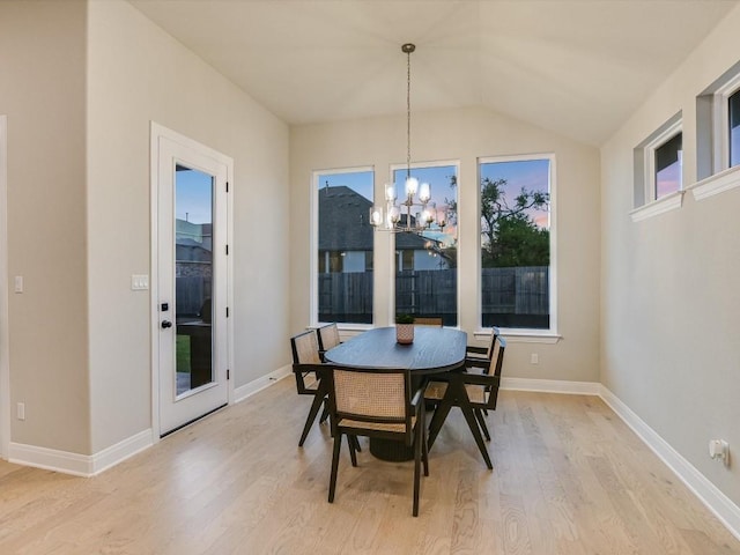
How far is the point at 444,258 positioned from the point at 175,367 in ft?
9.92

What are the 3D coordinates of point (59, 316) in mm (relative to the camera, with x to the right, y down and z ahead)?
(-2004, 250, 2576)

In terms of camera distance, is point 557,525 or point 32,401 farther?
point 32,401

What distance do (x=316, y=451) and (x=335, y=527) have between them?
87cm

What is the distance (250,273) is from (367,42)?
2.49 meters

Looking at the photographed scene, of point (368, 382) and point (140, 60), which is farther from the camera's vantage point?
point (140, 60)

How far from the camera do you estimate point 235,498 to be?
2.28 metres

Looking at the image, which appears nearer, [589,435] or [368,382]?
[368,382]

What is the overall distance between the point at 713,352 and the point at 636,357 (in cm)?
117

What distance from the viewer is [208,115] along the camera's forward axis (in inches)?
143

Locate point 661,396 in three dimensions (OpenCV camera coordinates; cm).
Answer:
(205, 83, 280)

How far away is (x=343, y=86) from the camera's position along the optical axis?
4062 mm

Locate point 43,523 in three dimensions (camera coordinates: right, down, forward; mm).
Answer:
(-1690, 1271, 2064)

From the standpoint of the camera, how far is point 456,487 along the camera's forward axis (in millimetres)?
2389

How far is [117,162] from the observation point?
8.96ft

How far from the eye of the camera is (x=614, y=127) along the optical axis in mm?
3660

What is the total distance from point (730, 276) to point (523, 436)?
5.88 feet

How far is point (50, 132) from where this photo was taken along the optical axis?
2588 mm

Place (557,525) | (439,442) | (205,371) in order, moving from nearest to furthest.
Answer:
(557,525) < (439,442) < (205,371)

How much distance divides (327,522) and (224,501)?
2.08 ft

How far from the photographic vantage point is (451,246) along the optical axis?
184 inches

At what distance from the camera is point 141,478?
8.21ft

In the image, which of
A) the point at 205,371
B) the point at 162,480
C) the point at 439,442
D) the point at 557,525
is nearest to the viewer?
the point at 557,525
